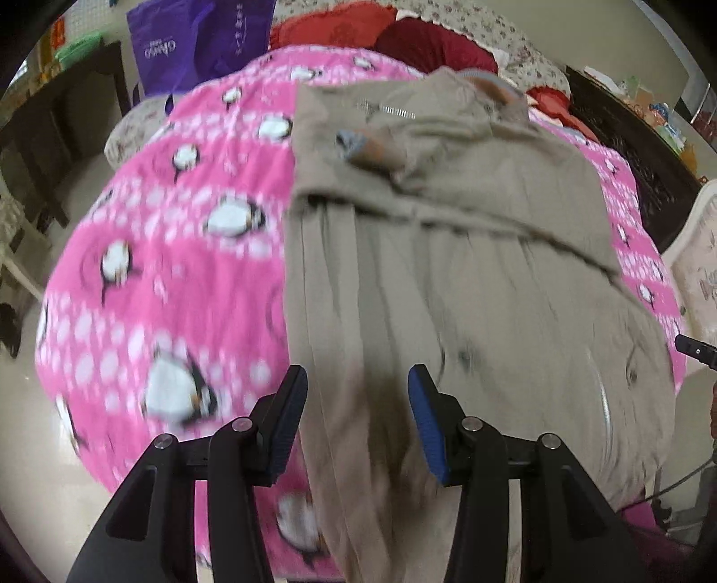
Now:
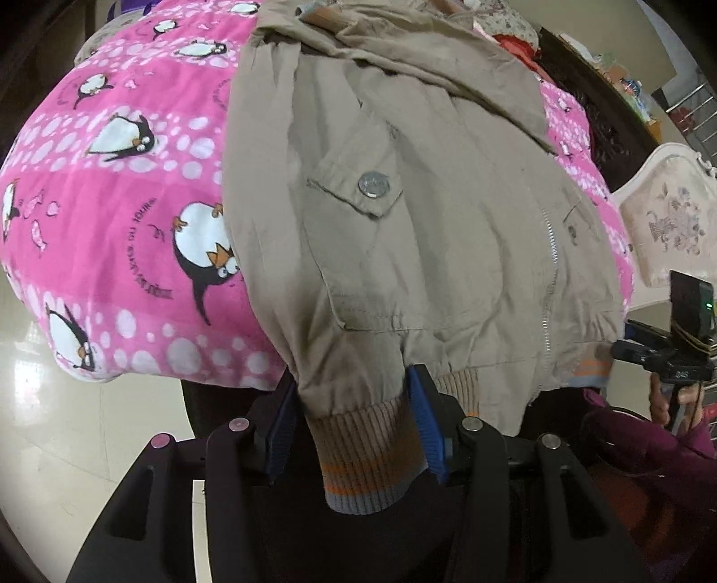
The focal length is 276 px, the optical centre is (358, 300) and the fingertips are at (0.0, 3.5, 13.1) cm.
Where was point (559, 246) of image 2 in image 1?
[615, 423]
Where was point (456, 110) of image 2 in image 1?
[530, 269]
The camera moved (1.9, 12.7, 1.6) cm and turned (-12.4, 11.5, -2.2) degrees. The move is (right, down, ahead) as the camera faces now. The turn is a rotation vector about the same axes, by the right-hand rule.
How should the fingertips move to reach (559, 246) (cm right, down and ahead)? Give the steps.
In image 1: (615, 423)
Lens distortion: too large to triangulate
Depth by eye ≈ 17.9 cm
Right of the camera ≈ 16.4 cm
Down from the camera ≈ -4.4 cm
From the fingertips = (right, down, depth) - fingertips = (16.4, -4.4, 17.9) - (0.0, 3.5, 13.1) = (16.4, -7.9, 4.8) cm
Would closing now pinch that exact spot? no
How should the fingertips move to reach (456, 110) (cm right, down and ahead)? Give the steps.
In image 1: (530, 269)
Lens distortion: too large to triangulate
Depth by eye ≈ 20.9 cm
Right of the camera ≈ 9.5 cm
Down from the camera ≈ -18.4 cm
From the fingertips = (right, down, depth) - fingertips = (9.5, -18.4, 20.9) - (0.0, 3.5, 13.1) = (9.5, -21.9, 7.8) cm
Would closing now pinch that exact spot? no
